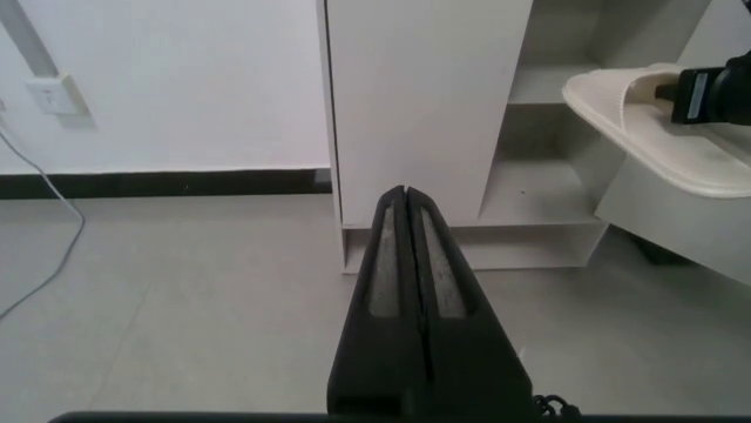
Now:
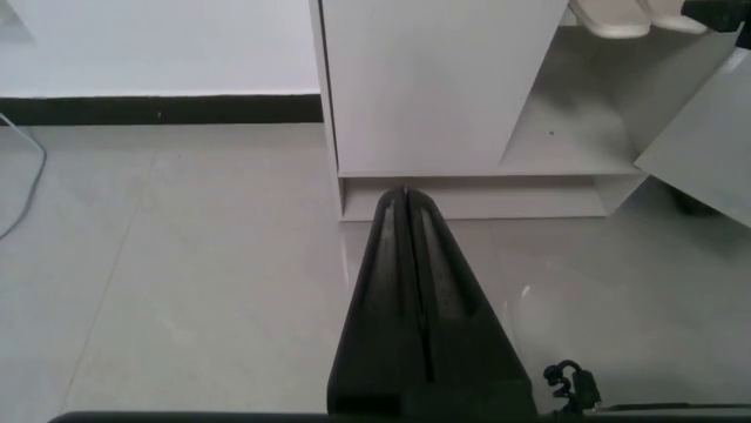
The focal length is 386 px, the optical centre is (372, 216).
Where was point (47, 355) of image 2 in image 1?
[67, 397]
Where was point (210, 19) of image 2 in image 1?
[239, 109]
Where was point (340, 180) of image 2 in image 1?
[344, 232]
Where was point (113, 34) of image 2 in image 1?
[158, 122]
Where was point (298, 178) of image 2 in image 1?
[305, 238]
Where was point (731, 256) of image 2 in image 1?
[699, 299]
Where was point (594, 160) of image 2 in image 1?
[560, 212]
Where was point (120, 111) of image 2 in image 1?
[153, 184]
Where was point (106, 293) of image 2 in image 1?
[127, 339]
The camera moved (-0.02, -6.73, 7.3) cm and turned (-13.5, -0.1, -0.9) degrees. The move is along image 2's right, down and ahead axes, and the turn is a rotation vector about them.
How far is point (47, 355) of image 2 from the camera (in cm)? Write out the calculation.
Match in image 1: (67, 397)
Lens distortion: small
Without the rotation = (67, 397) rotated by (13.5, 0.1, 0.9) degrees = (89, 291)
Disparity in y = 291 - 355 = -64 px
Pixels from centre = 291 - 216 = 75 px
Depth = (focal length × move down - pixels from centre × move ahead) / disparity = (386 × (-6.73) - 75 × 7.3) / (-64) = (-2597.78 - 547.5) / (-64) = -3145.28 / (-64) = 49.1 cm
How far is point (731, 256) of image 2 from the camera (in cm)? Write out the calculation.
Match in image 1: (699, 299)
Lens distortion: small
Without the rotation = (699, 299) rotated by (13.5, 0.1, 0.9) degrees = (692, 212)
Disparity in y = 212 - 256 = -44 px
Pixels from centre = 212 - 216 = -4 px
Depth = (focal length × move down - pixels from centre × move ahead) / disparity = (386 × (-6.73) - (-4) × 7.3) / (-44) = (-2597.78 - (-29.2)) / (-44) = -2568.58 / (-44) = 58.4 cm
